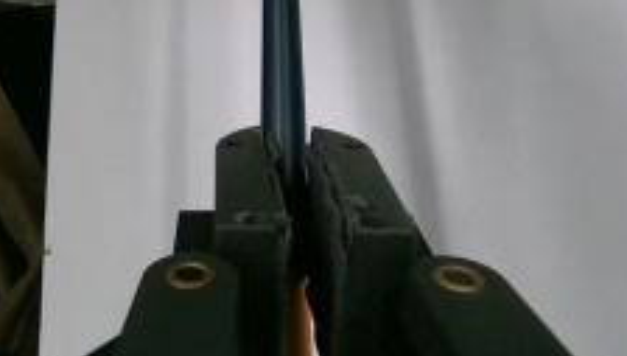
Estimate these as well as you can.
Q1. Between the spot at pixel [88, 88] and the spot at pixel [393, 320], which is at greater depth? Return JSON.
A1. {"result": "spot at pixel [88, 88]"}

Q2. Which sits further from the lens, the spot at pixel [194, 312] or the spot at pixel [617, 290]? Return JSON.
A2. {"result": "spot at pixel [617, 290]"}

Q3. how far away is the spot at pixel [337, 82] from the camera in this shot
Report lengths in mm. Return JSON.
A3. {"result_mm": 229}

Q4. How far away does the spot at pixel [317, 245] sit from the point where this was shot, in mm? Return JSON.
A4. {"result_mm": 85}

